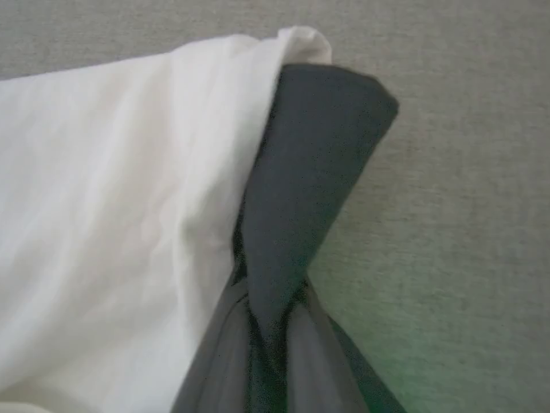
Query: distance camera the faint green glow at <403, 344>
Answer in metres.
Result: Estimated at 0.099 m.
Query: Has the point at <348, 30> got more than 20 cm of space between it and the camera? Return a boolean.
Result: false
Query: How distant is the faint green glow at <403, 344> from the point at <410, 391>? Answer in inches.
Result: About 0.6 in.
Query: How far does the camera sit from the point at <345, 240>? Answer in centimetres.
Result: 10.8 cm or so.
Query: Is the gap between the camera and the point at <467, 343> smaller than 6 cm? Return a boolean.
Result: false
